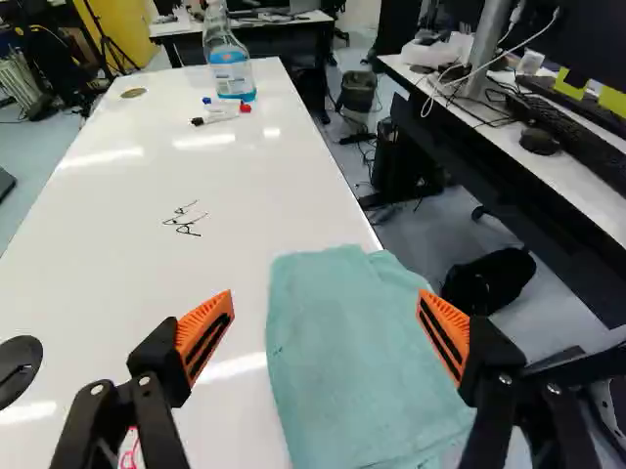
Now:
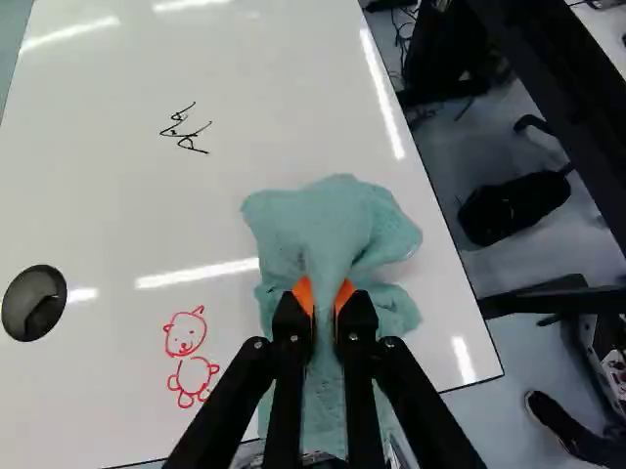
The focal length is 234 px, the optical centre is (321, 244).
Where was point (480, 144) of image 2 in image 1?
[446, 231]
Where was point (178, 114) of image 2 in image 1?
[181, 209]
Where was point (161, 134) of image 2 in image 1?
[164, 223]
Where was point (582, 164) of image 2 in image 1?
[523, 235]
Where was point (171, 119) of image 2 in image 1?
[174, 213]
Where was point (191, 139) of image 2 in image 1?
[188, 226]
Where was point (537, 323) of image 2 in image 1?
hidden
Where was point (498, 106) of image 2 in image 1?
[453, 201]
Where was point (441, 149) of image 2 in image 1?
[413, 236]
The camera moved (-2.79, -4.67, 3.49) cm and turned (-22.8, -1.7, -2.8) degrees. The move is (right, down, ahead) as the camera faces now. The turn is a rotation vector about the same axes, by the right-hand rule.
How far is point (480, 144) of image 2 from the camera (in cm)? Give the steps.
Same point in image 1: (446, 231)
Lens distortion: small
Without the rotation = (446, 231) rotated by (22.8, 1.7, 2.8) degrees = (472, 136)
Disparity in x = 472 - 480 = -8 px, too small to triangulate
Depth: about 124.1 cm
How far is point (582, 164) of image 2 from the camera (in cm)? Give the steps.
Same point in image 1: (523, 235)
Lens distortion: too large to triangulate
Depth: about 48.0 cm
